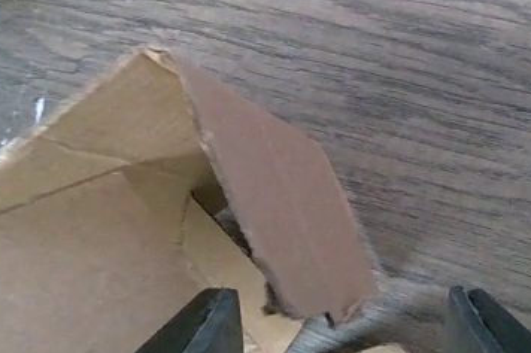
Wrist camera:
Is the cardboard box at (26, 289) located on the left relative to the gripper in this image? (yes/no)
Yes
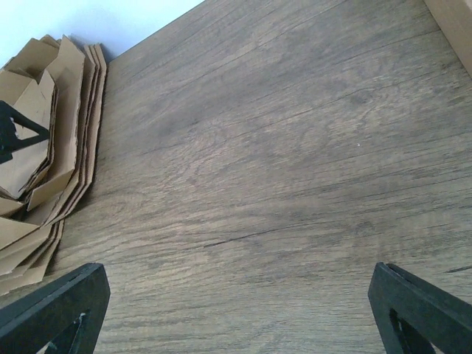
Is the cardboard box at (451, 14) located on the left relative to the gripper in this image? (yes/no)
No
